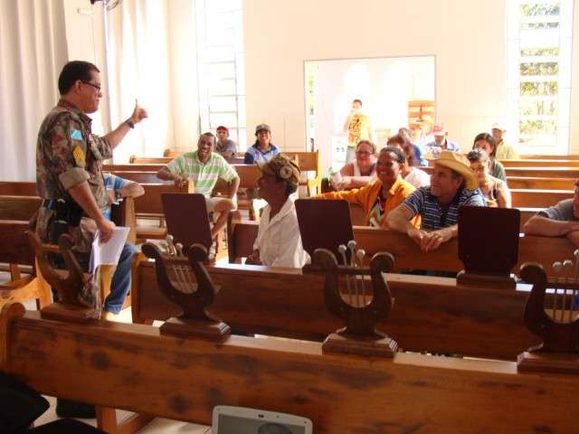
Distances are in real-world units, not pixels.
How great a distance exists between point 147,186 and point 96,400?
3.63 metres

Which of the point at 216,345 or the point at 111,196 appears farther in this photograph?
the point at 111,196

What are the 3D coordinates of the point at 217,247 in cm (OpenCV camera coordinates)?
(-59, 25, 536)

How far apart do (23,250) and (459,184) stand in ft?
7.42

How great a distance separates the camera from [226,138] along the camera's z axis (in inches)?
382

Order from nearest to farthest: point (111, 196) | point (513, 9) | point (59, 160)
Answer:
point (59, 160)
point (111, 196)
point (513, 9)

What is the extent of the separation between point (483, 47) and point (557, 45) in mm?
1182

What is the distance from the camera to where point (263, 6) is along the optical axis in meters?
11.4

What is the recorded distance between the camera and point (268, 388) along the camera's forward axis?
4.56 ft

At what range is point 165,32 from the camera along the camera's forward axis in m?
12.1

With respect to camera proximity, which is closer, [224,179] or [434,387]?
[434,387]

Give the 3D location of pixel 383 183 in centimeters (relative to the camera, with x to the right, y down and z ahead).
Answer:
(55, -19, 379)

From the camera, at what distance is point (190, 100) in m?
12.2

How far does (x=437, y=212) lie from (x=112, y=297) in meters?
1.70

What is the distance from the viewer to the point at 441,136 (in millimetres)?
9414

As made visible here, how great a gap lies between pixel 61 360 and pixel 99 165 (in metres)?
1.44

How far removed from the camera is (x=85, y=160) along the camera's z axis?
2764 millimetres

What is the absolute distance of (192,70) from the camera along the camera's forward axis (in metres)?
12.2

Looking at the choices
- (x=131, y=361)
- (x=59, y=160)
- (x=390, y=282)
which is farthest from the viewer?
(x=59, y=160)

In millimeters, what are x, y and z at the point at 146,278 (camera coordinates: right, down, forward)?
(-599, 259, 2713)

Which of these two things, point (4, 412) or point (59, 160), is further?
point (59, 160)

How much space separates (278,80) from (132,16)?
2.68m

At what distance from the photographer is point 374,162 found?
514 centimetres
